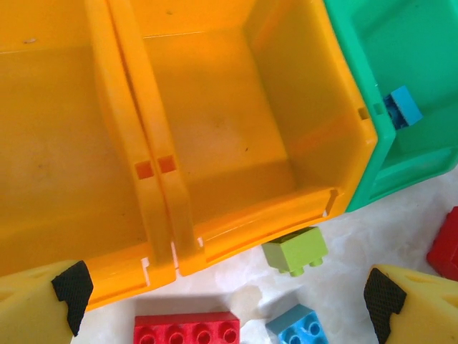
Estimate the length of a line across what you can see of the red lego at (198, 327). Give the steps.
True span ≈ 6.4 cm
Edges: (134, 327), (240, 327)
Span in the image = 240 − 134 = 106 px
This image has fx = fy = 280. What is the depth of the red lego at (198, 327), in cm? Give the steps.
Depth = focal length × true span / span in the image = 280 × 6.4 / 106 = 16.9 cm
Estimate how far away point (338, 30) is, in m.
0.164
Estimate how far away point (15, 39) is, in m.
0.177
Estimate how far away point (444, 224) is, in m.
0.257
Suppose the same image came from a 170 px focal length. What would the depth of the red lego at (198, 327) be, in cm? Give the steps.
Depth = focal length × true span / span in the image = 170 × 6.4 / 106 = 10.3 cm
